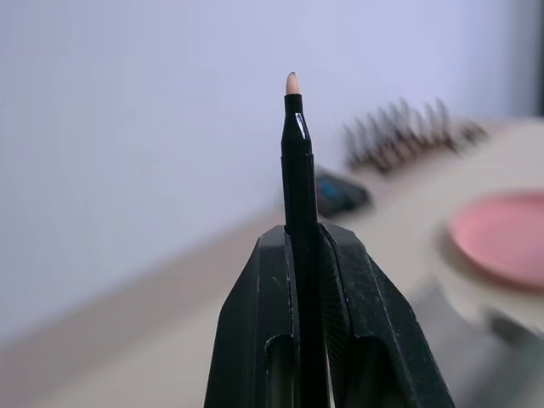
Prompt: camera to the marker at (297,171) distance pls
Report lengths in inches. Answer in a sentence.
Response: In this image, the depth of the marker at (297,171) is roughly 3.7 in.

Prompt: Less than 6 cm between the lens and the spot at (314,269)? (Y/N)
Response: N

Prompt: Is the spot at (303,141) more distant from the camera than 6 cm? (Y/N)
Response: Y

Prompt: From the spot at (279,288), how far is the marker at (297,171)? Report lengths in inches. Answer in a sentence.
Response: The vector from the spot at (279,288) to the marker at (297,171) has a length of 1.5 in.

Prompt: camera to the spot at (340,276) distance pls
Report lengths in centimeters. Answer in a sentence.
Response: Looking through the camera, the spot at (340,276) is about 7.0 cm away.

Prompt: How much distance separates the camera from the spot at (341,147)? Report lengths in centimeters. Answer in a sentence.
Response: The spot at (341,147) lies at roughly 76.9 cm from the camera.

